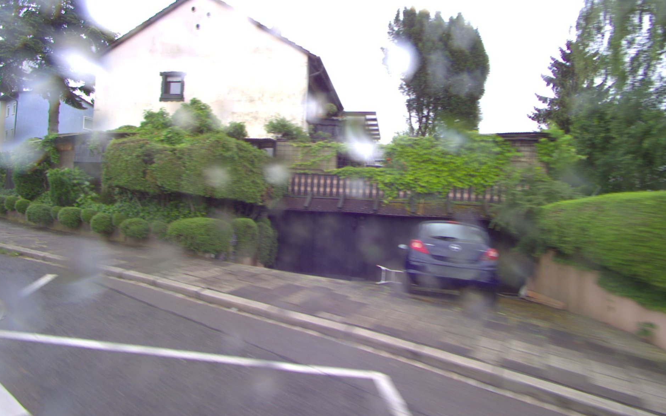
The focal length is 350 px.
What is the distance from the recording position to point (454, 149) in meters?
10.6

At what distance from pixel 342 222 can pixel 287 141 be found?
3628mm

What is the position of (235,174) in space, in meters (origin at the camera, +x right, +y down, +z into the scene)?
(-2.51, -0.83, 9.07)

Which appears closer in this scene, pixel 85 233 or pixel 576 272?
pixel 576 272

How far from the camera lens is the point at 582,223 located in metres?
5.90

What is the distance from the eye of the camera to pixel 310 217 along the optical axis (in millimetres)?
11478

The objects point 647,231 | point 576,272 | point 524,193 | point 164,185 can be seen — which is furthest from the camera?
point 524,193

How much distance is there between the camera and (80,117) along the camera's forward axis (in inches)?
1647

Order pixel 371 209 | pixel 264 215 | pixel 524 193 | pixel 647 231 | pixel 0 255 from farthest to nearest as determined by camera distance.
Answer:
pixel 264 215 > pixel 371 209 > pixel 524 193 > pixel 0 255 > pixel 647 231

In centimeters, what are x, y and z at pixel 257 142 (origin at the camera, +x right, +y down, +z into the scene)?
(-250, -207, 1156)

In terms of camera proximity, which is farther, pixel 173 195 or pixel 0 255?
pixel 173 195

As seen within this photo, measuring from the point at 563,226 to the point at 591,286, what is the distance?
1.18 meters

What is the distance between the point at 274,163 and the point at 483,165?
629cm

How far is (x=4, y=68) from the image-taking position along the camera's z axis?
19711 mm

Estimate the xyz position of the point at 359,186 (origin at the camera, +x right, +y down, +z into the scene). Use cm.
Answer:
(85, -67, 1116)

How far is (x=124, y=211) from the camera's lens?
9055mm

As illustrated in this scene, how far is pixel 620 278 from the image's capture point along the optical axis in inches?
232

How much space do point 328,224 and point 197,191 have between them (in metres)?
4.48

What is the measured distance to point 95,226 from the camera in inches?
333

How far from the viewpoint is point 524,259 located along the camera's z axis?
955cm

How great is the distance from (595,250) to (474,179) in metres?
5.10

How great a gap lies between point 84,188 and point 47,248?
348 cm

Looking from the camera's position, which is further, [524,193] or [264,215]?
[264,215]
